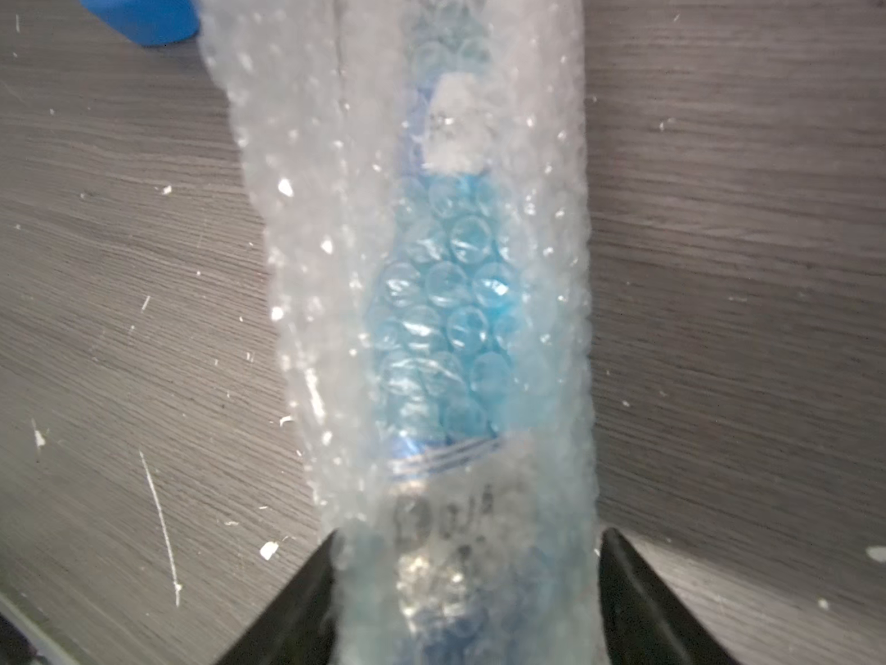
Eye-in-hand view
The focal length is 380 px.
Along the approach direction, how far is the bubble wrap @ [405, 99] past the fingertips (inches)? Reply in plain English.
The approach-axis offset between the TCP and the bubble wrap @ [405, 99] is 1.6 inches.
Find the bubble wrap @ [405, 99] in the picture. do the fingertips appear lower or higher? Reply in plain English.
In the picture, the fingertips appear lower than the bubble wrap @ [405, 99].
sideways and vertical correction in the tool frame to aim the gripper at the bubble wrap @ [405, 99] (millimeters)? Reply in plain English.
The in-plane displacement from the gripper axis to the bubble wrap @ [405, 99] amounts to 20 millimeters to the left and 93 millimeters up.
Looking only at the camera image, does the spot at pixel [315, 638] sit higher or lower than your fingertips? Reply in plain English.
In the camera image, the spot at pixel [315, 638] appears lower than the fingertips.
